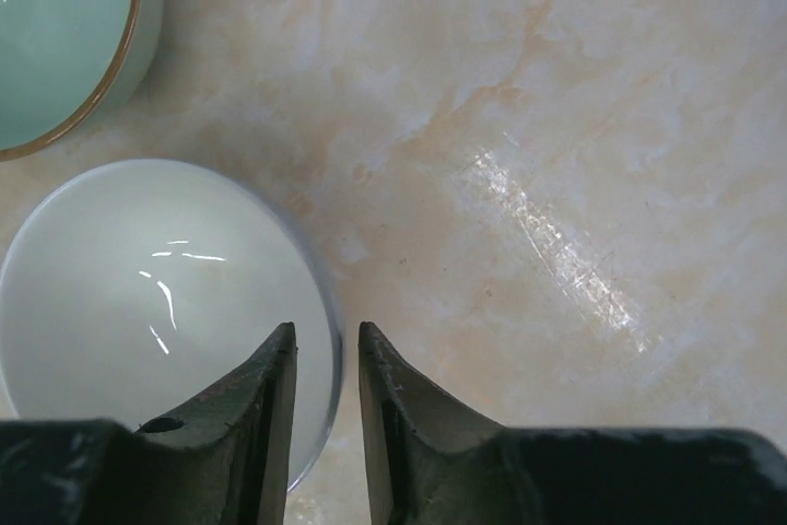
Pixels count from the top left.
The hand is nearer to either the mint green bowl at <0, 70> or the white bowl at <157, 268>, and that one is the white bowl.
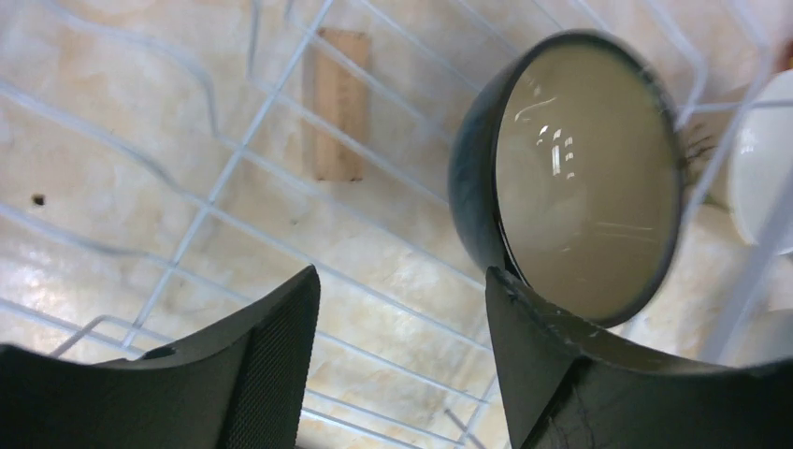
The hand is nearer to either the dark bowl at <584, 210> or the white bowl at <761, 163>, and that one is the dark bowl.
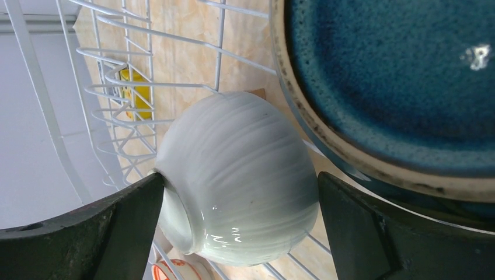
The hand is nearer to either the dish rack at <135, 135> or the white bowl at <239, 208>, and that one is the white bowl.
